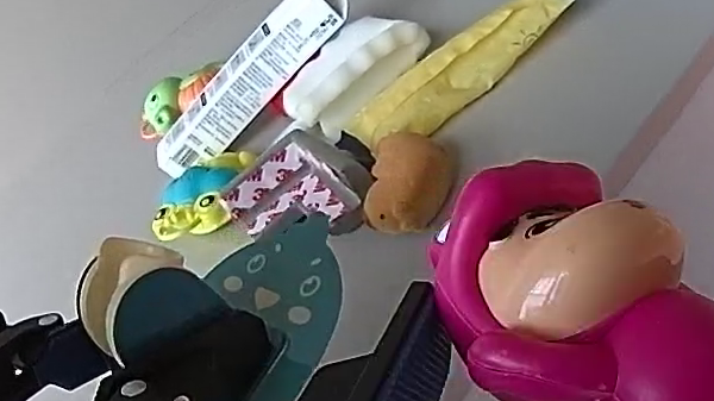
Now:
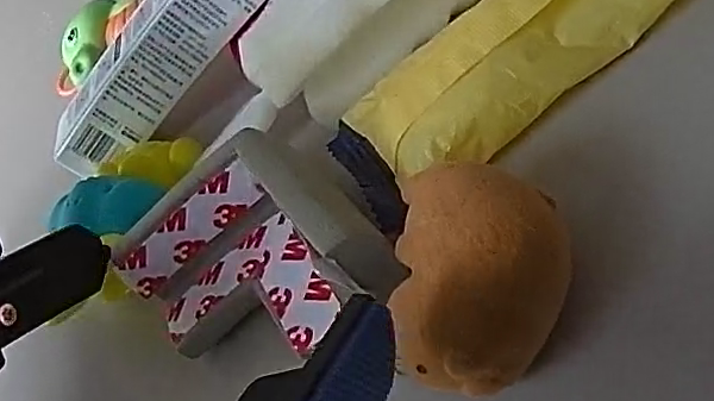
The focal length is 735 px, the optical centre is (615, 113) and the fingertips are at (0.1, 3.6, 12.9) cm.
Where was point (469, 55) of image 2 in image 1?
[407, 91]
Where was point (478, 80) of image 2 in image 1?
[412, 103]
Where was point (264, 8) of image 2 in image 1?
[296, 76]
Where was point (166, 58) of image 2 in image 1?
[235, 105]
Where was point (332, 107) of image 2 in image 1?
[336, 125]
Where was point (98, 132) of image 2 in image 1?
[189, 149]
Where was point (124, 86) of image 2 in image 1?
[209, 121]
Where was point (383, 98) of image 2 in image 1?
[365, 115]
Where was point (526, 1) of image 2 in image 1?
[436, 65]
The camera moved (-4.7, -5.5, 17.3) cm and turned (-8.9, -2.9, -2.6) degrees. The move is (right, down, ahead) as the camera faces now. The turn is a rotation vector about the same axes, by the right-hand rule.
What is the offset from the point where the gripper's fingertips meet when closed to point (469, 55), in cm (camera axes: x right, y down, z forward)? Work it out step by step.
Same point in image 1: (407, 91)
Lens distortion: small
Corrected for the turn = (407, 91) rotated by (8.9, 2.9, 2.6) degrees = (447, -32)
Parallax in y = -32 − 55 = -87 px
Pixels from centre = -32 − 113 = -145 px
Depth = (focal length × move down − pixels from centre × move ahead) ÷ parallax = (735 × (-5.5) − (-145) × 17.3) ÷ (-87) = (-4042.5 − (-2508.5)) ÷ (-87) = -1534 ÷ (-87) = 17.6 cm
Right of the camera = (x − centre x) × depth ÷ focal length = (469 − 615) × 17.6 ÷ 735 = -3.5 cm
Down from the camera = (y − centre y) × depth ÷ focal length = (55 − 113) × 17.6 ÷ 735 = -1.4 cm
Offset = (right, down, depth) − fingertips = (-3.5, -1.4, 17.6) − (0.1, 3.6, 12.9) = (-3.6, -5.0, 4.7) cm
Is that point where the fingertips would close? no
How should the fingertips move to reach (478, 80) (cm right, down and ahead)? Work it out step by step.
Same point in image 1: (412, 103)
Lens distortion: small
Corrected for the turn = (412, 103) rotated by (8.9, 2.9, 2.6) degrees = (452, -20)
Parallax in y = -20 − 80 = -100 px
Pixels from centre = -20 − 113 = -133 px
Depth = (focal length × move down − pixels from centre × move ahead) ÷ parallax = (735 × (-5.5) − (-133) × 17.3) ÷ (-100) = (-4042.5 − (-2300.9)) ÷ (-100) = -1741.6 ÷ (-100) = 17.4 cm
Right of the camera = (x − centre x) × depth ÷ focal length = (478 − 615) × 17.4 ÷ 735 = -3.2 cm
Down from the camera = (y − centre y) × depth ÷ focal length = (80 − 113) × 17.4 ÷ 735 = -0.8 cm
Offset = (right, down, depth) − fingertips = (-3.2, -0.8, 17.4) − (0.1, 3.6, 12.9) = (-3.3, -4.4, 4.5) cm
Is that point where the fingertips would close? no
